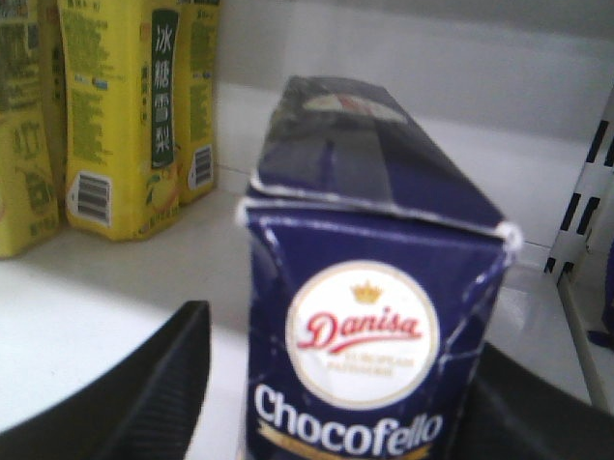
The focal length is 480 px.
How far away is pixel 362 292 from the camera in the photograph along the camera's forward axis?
2.80 inches

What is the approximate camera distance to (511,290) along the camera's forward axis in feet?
1.024

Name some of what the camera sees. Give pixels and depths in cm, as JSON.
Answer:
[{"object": "slotted white divider", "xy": [587, 191], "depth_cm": 31.9}, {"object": "box", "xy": [142, 123], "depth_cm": 27.9}]

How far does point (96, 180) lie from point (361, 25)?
0.667 feet

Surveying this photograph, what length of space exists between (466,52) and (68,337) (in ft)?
0.937

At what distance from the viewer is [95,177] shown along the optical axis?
0.286 meters

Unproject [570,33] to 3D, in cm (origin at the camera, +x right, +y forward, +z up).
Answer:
(16.1, 28.8, 12.0)

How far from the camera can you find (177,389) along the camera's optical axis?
89 millimetres

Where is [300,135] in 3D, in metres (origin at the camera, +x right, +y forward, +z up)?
(-0.001, 0.103, 0.021)

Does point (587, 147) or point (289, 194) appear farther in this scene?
point (587, 147)

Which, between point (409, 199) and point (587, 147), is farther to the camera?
point (587, 147)

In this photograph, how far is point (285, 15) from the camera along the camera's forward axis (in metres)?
0.342

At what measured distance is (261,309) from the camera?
0.076m

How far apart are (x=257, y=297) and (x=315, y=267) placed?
0.012 metres

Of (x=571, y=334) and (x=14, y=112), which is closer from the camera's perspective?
(x=14, y=112)

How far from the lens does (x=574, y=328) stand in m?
0.282

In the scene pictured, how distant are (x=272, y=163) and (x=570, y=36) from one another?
0.288 meters

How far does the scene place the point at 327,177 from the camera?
78 mm
